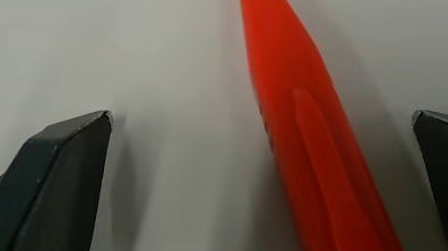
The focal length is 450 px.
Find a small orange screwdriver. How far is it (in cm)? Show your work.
Pixel: (313, 143)
Endpoints: (266, 132), (340, 101)
Apparent size = sqrt((340 - 266)^2 + (132 - 101)^2) = 80 px
Real size: about 1.7 cm
Distance = focal length * real size / apparent size = 450 * 1.7 / 80 = 9.6 cm
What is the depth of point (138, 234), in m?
0.09
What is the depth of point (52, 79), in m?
0.11
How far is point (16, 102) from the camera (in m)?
0.11
